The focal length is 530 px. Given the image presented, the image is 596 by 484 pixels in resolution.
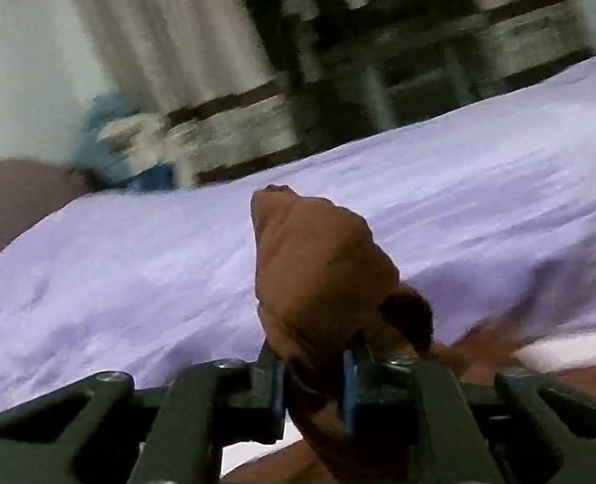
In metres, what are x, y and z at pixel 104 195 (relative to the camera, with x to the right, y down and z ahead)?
(-0.681, -0.158, 1.812)

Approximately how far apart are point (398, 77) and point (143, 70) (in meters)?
1.61

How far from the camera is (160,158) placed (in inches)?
95.08

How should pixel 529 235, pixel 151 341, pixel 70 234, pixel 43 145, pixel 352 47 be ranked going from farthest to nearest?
pixel 352 47
pixel 43 145
pixel 70 234
pixel 151 341
pixel 529 235

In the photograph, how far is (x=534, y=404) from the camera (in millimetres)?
78

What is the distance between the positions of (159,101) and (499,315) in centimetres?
226.4

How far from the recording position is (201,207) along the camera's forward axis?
1.59m

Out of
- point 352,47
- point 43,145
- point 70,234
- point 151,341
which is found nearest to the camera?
point 151,341

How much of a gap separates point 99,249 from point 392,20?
8.092ft

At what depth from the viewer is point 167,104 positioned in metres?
2.40

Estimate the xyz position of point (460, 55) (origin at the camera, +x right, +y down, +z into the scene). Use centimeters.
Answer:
(100.8, -115.2, 311.2)

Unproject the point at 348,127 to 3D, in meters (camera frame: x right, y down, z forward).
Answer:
(0.320, -0.736, 3.406)

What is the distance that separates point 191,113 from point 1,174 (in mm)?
915

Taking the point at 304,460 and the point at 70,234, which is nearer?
the point at 304,460

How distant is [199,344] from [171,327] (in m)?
0.08

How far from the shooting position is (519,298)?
1.351 ft

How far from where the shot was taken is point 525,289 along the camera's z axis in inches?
16.16

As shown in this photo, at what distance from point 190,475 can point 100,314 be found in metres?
0.75

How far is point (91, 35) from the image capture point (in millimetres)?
2622

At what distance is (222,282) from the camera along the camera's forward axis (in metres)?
0.70

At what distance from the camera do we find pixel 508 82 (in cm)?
217.6

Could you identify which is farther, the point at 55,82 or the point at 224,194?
the point at 55,82
